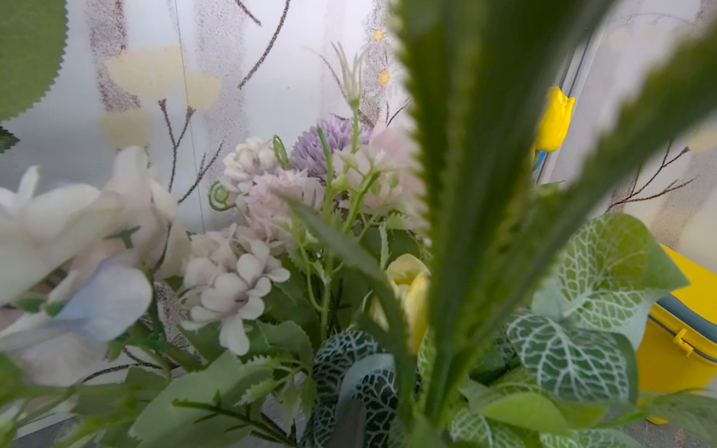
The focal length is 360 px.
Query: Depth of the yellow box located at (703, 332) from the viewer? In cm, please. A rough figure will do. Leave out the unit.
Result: 38
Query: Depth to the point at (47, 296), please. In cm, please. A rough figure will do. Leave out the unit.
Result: 10
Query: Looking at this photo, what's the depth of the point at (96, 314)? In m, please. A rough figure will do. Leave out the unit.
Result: 0.09
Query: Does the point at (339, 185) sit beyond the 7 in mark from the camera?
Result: nope
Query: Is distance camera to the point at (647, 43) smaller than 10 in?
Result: nope
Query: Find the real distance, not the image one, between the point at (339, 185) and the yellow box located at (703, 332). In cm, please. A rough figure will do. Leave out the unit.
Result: 48
